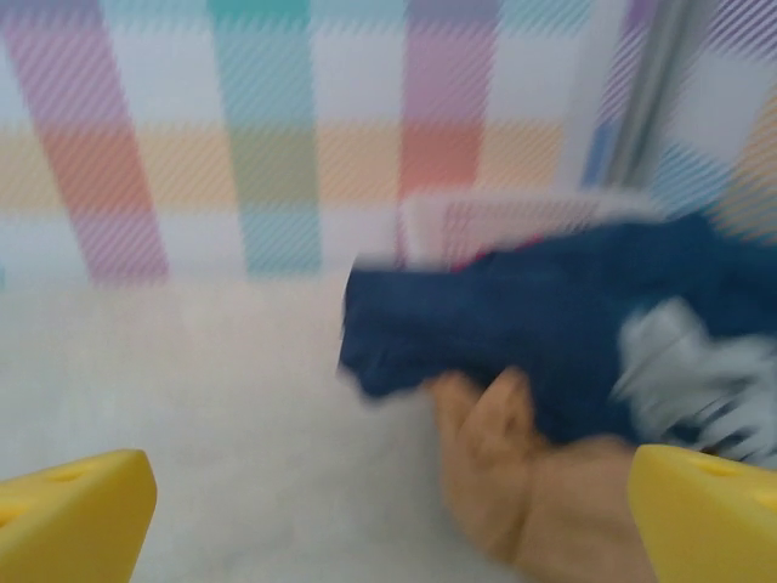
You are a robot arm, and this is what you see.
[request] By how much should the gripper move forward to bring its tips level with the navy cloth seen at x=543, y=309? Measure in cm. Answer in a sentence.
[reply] Only counting the approach direction, the navy cloth seen at x=543, y=309 is forward of the fingertip plane by 17.6 cm.
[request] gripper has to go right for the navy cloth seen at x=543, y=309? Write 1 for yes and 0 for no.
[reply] 1
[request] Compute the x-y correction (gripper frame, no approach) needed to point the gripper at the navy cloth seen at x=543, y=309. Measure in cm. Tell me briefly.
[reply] Go 9.1 cm to the right and 5.8 cm down.
